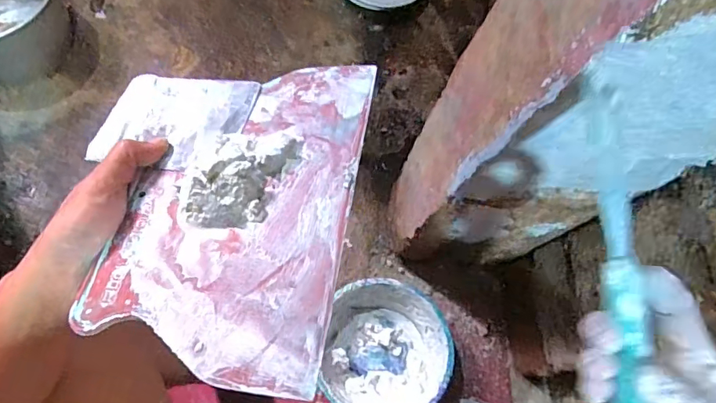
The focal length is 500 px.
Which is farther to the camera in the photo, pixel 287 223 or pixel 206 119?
pixel 206 119

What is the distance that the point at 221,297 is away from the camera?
24.3 centimetres

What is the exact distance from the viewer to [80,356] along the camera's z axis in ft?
1.00

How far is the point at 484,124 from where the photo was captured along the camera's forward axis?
1.562 feet

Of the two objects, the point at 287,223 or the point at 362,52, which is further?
the point at 362,52

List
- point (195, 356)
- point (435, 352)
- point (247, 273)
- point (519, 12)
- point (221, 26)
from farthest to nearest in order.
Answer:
point (221, 26), point (435, 352), point (519, 12), point (247, 273), point (195, 356)

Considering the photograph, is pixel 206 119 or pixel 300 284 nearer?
pixel 300 284

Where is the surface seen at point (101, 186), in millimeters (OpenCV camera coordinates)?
(-150, -8, 273)

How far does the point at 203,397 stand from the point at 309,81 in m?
0.55

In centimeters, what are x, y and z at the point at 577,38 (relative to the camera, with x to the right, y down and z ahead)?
(13.5, -10.2, 33.7)

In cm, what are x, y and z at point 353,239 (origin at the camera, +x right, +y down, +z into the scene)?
(-1.2, 6.5, 84.3)

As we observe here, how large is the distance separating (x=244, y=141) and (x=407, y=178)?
1.530 feet

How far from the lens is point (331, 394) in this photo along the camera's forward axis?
0.70 metres

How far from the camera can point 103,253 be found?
0.27 m

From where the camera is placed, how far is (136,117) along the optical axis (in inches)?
13.05

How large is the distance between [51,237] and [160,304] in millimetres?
78

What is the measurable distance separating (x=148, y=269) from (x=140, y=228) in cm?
3.1

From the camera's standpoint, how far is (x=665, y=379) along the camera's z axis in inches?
9.97

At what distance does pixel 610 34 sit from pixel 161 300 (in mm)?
290

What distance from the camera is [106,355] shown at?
0.32m

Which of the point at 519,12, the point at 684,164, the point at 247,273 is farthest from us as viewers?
the point at 684,164

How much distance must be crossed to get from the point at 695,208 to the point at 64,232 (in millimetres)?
502

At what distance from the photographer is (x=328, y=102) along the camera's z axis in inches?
12.45
